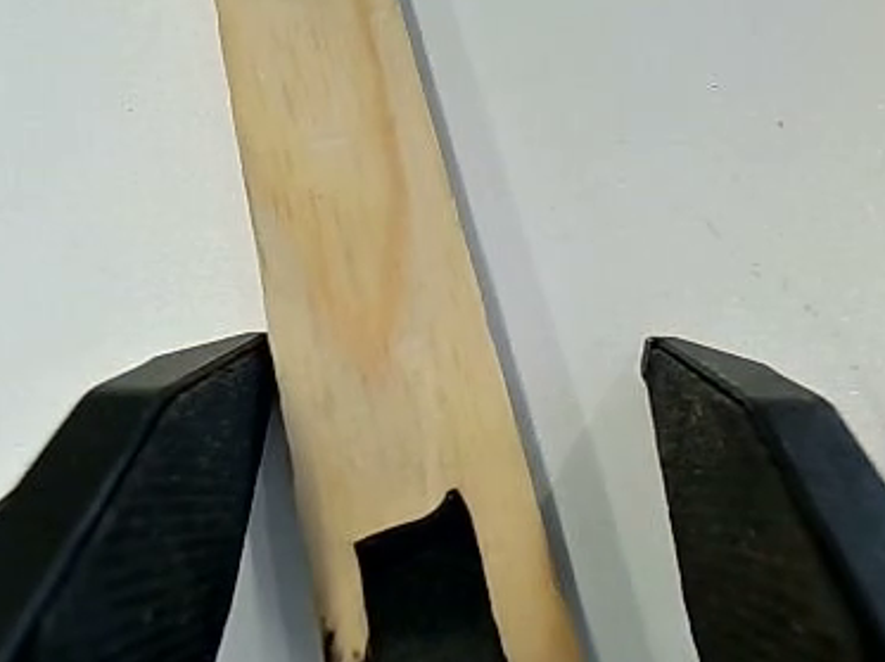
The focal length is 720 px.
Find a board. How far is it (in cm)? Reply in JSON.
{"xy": [444, 618], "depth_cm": 8.3}
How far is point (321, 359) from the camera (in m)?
0.091
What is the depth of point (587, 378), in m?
0.106
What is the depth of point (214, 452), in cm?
7.6
